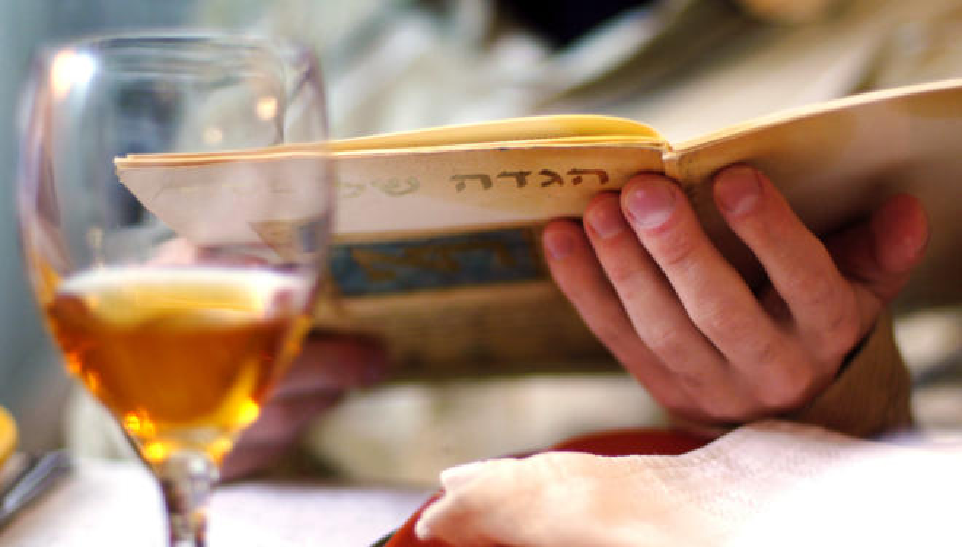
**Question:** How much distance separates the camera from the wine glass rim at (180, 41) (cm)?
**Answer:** Roughly 27.4 centimeters

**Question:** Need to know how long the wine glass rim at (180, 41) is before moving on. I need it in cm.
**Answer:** Roughly 6.4 centimeters

